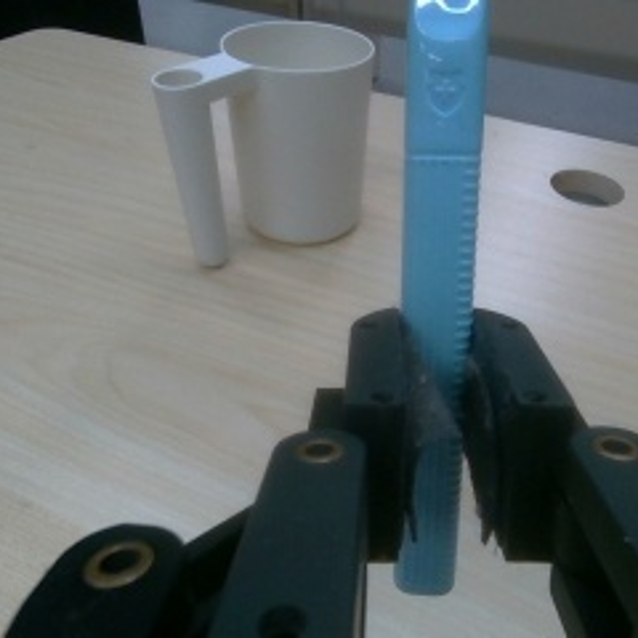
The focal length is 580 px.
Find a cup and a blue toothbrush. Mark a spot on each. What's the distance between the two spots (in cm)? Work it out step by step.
Cup: pixel (283, 118), depth ≈ 26.6 cm
Blue toothbrush: pixel (437, 160), depth ≈ 7.6 cm
Gap across the image ≈ 8.9 cm
Depth gap = 26.6 − 7.6 = 19.0 cm
Total distance = √(gap across the image² + depth gap²) = √(8.9² + 19.0²) = 21.0 cm
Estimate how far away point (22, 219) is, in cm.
32.9
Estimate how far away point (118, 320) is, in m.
0.273
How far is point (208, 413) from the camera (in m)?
0.236
